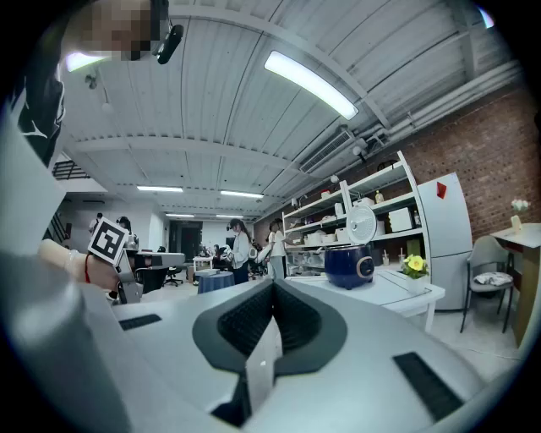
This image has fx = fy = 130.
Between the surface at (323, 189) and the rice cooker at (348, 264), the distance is 9.3 ft.
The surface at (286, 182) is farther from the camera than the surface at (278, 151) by 4.2 ft.
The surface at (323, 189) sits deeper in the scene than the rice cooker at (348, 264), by 8.3 ft.
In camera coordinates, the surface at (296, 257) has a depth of 9.3 ft.
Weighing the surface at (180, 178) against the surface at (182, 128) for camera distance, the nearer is the surface at (182, 128).
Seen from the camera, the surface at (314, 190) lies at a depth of 11.0 ft.
